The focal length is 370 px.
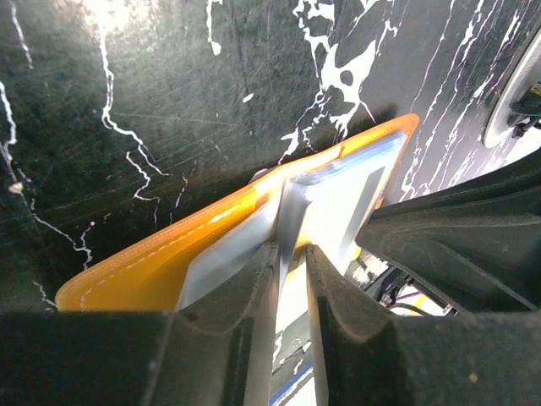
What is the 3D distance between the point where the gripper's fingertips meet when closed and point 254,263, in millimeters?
36

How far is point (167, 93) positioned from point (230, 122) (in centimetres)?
2.1

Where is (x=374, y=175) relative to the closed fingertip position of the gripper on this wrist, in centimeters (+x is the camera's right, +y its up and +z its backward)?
(3.6, 3.1, -0.6)

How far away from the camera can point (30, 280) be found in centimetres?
8.4

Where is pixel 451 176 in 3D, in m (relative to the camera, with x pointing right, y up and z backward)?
(0.171, 0.025, -0.333)

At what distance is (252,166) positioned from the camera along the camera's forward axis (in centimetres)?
11.4

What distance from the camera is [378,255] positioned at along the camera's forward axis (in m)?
0.18

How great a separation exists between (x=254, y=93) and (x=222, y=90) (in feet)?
0.04

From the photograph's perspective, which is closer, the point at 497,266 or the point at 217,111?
the point at 217,111

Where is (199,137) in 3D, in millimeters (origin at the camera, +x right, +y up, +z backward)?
(-18, 16, -93)

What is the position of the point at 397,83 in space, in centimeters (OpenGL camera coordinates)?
(5.3, 5.0, -14.9)

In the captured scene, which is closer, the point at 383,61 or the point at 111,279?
the point at 111,279

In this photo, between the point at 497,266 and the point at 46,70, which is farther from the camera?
the point at 497,266

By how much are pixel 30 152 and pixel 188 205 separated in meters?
0.04

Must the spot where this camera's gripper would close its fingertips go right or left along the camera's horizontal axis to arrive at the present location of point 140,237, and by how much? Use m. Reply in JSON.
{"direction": "left", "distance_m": 0.043}

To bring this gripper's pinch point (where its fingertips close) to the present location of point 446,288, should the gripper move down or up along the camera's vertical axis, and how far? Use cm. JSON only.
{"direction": "down", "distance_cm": 2.1}

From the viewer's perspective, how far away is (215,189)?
0.11 meters

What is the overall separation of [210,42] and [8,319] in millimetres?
64

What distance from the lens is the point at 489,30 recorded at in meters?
0.19

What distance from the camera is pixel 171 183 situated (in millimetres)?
95

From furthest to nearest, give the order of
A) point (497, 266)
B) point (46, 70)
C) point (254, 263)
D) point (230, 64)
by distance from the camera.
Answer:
point (497, 266)
point (254, 263)
point (230, 64)
point (46, 70)

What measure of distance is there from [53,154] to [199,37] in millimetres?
37

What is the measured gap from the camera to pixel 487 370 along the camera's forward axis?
1.14 inches

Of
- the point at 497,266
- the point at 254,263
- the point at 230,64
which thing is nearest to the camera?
the point at 230,64

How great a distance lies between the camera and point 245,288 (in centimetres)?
9.4

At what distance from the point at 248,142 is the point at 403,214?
0.312 ft

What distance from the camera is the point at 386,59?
0.13m
